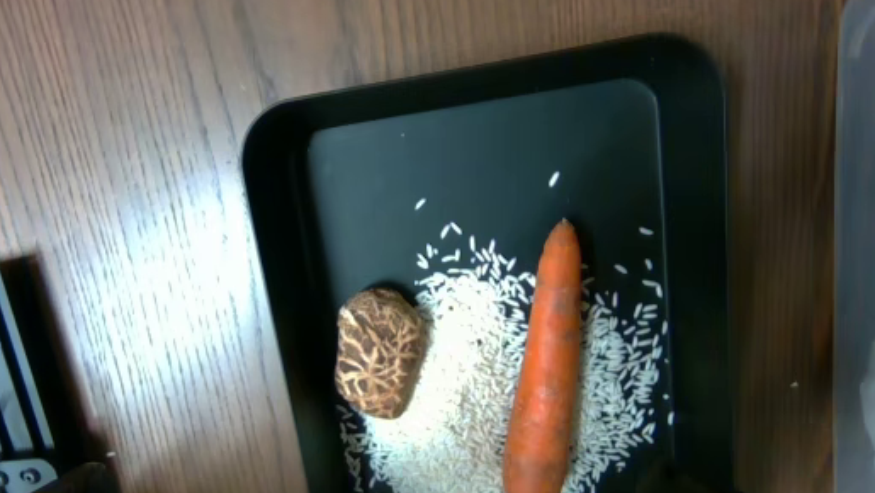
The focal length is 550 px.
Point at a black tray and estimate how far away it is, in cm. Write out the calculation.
Position in the image: (600, 113)
Opposite edges: (287, 380), (725, 302)
Span in pixels = √((725 - 287)² + (380 - 302)²) = 445 px
Actual span ≈ 18.8 cm
Depth = focal length · actual span / span in pixels = 550 · 18.8 / 445 = 23.2 cm
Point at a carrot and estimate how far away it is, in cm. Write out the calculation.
Position in the image: (539, 427)
Opposite edges: (524, 364), (578, 370)
Span in pixels = √((578 - 524)² + (370 - 364)²) = 54 px
Actual span ≈ 2.4 cm
Depth = focal length · actual span / span in pixels = 550 · 2.4 / 54 = 24.4 cm
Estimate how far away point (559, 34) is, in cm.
23.4
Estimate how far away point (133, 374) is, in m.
0.31
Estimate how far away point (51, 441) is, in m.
0.30
